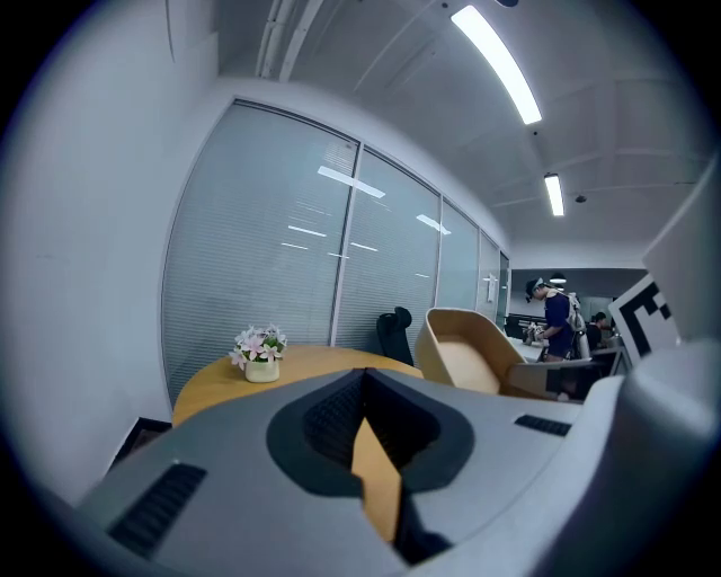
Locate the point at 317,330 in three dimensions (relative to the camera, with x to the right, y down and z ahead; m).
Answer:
(-0.296, 0.270, 1.082)

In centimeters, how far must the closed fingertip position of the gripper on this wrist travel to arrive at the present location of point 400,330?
122.7

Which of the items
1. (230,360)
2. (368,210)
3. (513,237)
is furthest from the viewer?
(513,237)

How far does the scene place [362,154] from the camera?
1163 mm

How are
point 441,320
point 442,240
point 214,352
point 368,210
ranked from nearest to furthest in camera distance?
point 441,320 < point 214,352 < point 368,210 < point 442,240

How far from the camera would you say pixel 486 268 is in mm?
2379

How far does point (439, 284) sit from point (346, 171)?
138.7 centimetres

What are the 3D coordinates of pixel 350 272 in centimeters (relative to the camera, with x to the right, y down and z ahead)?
(-7.9, -12.4, 118.1)

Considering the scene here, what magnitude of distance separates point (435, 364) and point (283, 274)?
99.0cm

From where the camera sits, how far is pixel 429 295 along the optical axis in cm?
163.8

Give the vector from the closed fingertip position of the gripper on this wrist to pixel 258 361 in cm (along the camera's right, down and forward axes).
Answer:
(-36.5, 19.3, 40.0)

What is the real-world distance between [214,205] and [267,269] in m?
0.492

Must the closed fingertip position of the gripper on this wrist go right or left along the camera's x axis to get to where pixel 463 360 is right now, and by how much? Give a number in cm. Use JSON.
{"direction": "right", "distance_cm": 11.7}

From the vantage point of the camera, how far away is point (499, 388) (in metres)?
0.153

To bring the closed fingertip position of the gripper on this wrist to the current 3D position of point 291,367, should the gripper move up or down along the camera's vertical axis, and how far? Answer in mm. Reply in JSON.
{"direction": "down", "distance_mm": 283}

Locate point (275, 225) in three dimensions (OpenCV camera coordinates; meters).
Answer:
(-0.513, -0.379, 0.910)

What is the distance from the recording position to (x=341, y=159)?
1.082m

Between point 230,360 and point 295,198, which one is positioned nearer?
point 230,360

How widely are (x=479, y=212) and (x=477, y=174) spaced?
0.661 meters

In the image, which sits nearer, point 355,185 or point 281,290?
point 281,290

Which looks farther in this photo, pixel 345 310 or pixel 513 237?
pixel 513 237

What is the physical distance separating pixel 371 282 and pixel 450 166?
1.957 m

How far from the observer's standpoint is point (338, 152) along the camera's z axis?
1.064m

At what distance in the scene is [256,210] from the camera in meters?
0.844

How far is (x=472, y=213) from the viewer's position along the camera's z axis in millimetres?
2093

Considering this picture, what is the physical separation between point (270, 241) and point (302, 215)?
0.838 ft

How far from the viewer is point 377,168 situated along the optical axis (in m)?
1.243
